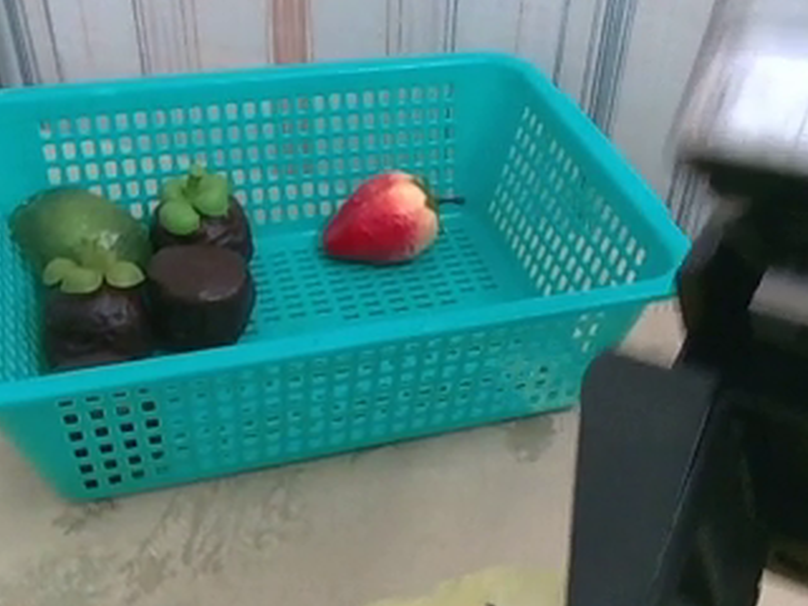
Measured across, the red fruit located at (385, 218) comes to 67 mm.
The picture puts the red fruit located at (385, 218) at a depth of 599 mm.
